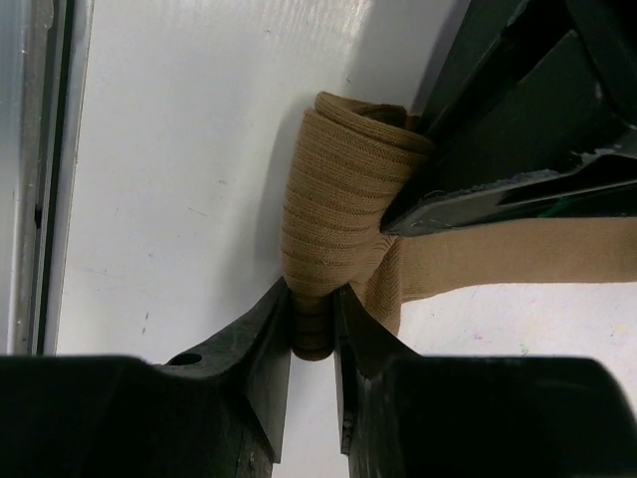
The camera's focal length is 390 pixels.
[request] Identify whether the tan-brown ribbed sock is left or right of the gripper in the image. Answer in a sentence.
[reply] Pretty sure it's right.
